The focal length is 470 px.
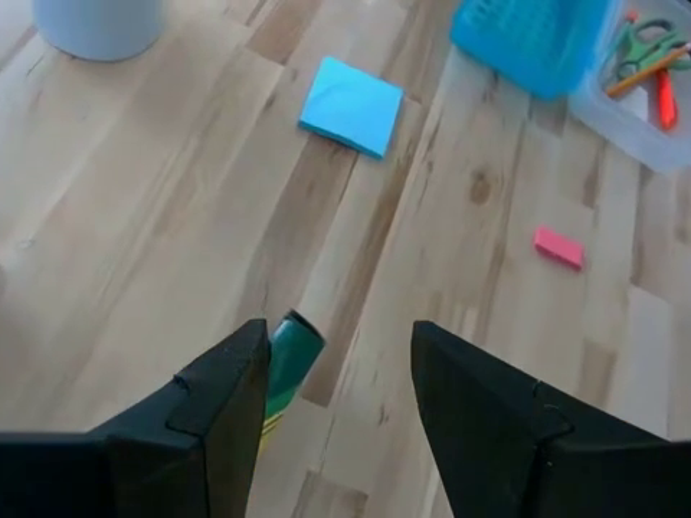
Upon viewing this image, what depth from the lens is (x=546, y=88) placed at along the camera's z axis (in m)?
0.471

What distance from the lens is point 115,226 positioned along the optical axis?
311 millimetres

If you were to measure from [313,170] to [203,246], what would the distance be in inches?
4.31

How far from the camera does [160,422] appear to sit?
0.058 meters

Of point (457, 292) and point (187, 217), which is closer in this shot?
point (187, 217)

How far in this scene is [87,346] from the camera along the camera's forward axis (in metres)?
0.280

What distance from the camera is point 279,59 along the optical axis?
40.5cm

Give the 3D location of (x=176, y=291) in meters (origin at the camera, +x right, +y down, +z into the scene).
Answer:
(-0.116, 0.022, 0.310)

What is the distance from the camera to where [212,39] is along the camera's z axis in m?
0.390

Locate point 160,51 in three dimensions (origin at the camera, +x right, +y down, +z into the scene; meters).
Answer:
(-0.151, -0.170, 0.369)

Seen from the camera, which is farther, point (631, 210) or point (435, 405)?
point (631, 210)

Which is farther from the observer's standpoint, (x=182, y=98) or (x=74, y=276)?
(x=182, y=98)

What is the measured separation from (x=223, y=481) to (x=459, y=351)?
0.158 ft

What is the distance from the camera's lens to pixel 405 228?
1.264ft

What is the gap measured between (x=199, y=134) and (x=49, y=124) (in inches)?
4.18

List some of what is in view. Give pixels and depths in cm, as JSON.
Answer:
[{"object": "light blue notepad", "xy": [351, 105], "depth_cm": 40.0}, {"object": "yellow-green crayon box", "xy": [284, 359], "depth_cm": 24.1}]

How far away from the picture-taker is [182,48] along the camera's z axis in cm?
37.7

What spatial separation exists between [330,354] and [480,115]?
0.275 m
